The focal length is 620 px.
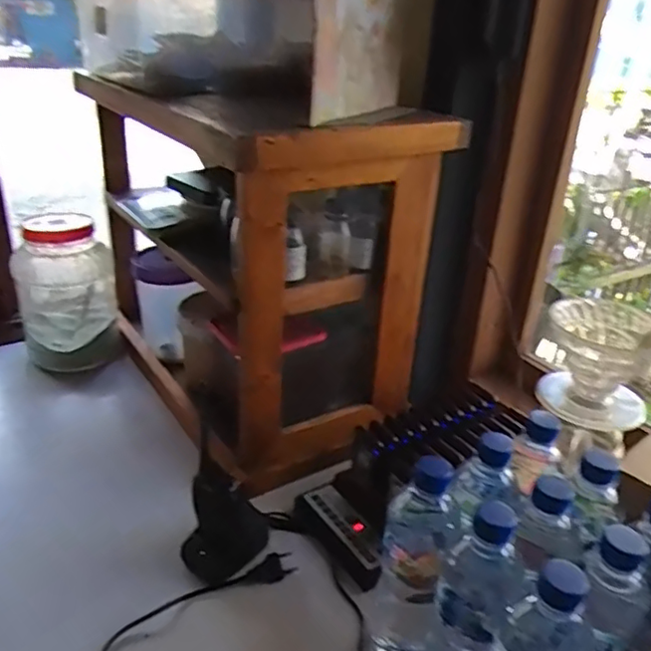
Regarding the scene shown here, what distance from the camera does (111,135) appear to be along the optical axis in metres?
1.097

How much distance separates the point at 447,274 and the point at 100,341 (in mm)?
573

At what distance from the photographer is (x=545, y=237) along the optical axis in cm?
90.6

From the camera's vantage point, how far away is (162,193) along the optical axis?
994 mm

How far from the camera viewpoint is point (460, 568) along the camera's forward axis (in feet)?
1.619

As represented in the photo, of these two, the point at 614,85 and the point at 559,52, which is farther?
the point at 614,85

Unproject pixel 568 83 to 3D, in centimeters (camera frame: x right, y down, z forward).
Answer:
(32.2, -32.1, 81.9)

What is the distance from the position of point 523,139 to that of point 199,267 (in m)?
0.514

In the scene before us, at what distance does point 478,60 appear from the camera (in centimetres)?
78.9

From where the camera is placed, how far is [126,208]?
1.046 m

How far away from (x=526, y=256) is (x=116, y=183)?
2.518 ft

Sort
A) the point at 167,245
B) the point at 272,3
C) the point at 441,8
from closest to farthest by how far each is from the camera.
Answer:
1. the point at 441,8
2. the point at 167,245
3. the point at 272,3

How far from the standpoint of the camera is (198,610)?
63.7cm

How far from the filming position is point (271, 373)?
75.4 centimetres

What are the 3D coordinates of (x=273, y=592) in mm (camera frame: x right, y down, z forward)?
(-56, 284, 658)

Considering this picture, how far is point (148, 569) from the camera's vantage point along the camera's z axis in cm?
67.6

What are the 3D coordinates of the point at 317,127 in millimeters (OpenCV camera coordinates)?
(-9, -207, 649)

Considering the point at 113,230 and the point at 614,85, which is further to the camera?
the point at 614,85

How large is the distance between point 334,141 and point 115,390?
0.565 m

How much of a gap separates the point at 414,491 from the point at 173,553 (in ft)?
1.007

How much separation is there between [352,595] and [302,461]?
7.64 inches

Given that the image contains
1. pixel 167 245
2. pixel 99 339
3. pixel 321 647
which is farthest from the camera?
pixel 99 339

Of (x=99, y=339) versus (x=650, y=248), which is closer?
(x=99, y=339)
